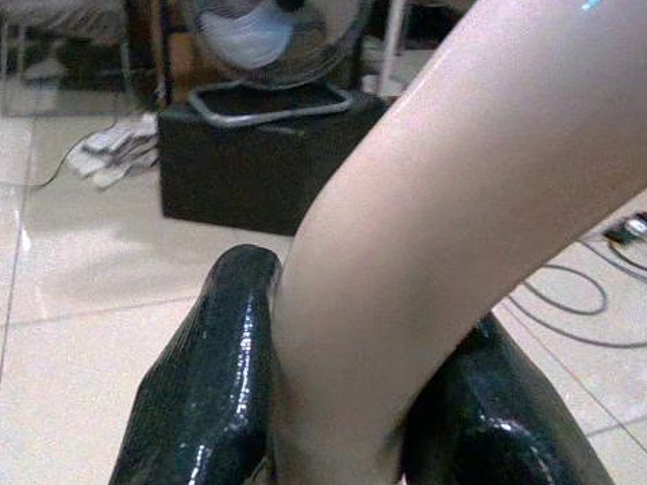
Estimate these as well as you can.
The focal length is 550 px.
What depth does the camera see point 246,64 at?
A. 607 millimetres
B. 1176 millimetres
C. 313 millimetres
B.
Tell me how far into the scene point 12,391 sits, measured from the camera.
A. 919 millimetres
B. 3805 millimetres
C. 1870 millimetres
D. 452 millimetres
A.
How far does point 318,361 lie from the point of view of this shot?
A. 66 millimetres
B. 118 millimetres
A.
Where along the depth axis is point 262,62, counting from the camera?
A. 1181 millimetres
B. 2159 millimetres
A.
